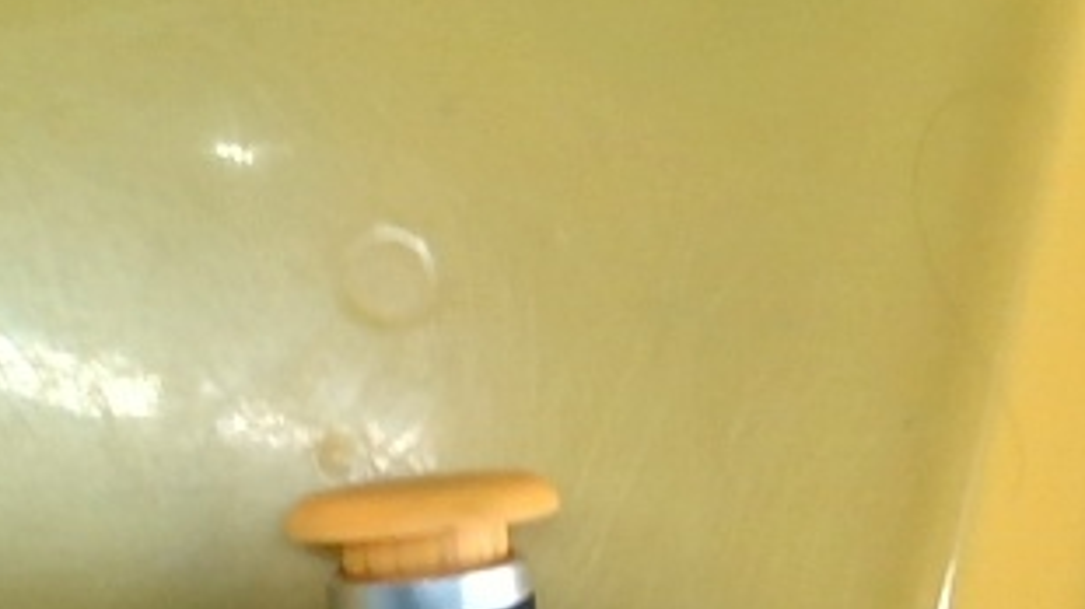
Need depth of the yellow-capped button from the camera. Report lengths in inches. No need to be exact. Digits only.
7
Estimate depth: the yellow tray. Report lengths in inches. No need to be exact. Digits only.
8
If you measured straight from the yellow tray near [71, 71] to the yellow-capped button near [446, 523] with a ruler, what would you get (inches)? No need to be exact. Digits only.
4
